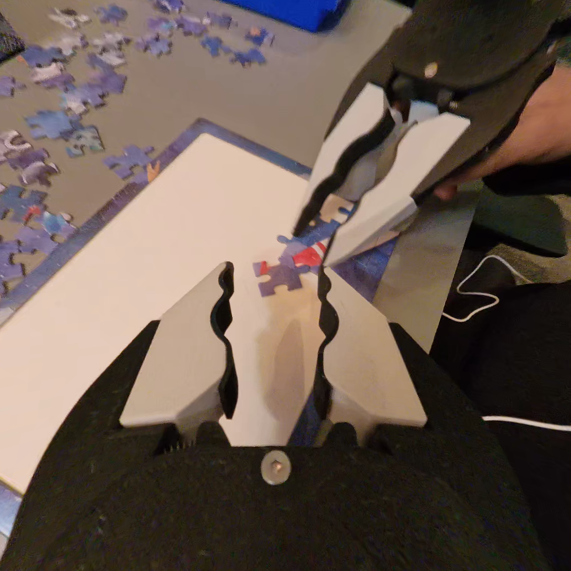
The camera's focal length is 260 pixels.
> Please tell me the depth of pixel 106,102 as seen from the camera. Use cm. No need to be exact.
Estimated at 24 centimeters.
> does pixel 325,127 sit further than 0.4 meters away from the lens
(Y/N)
N
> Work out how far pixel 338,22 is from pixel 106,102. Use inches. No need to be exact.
Approximately 13 inches.
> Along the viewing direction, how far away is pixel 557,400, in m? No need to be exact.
I'd estimate 0.13 meters.
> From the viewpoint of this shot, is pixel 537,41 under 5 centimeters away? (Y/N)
N
